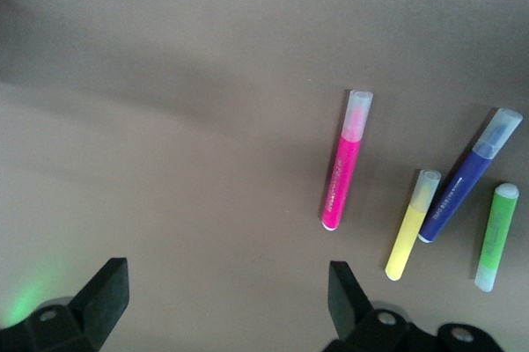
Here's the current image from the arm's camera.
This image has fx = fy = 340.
**Question:** What's the horizontal offset of the pink marker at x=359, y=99 from the tool tip in this view? Round it. Write numbers in words.
**Answer:** Right by nine centimetres.

**Question:** Check whether the yellow pen at x=428, y=179 sits less than 8 centimetres away from the jaw tips. True or false?
**Answer:** False.

**Question:** what's the forward distance to the pink marker from the fingertips along the gripper's pointing direction
Round it. Write numbers in words.
**Answer:** Eight centimetres.

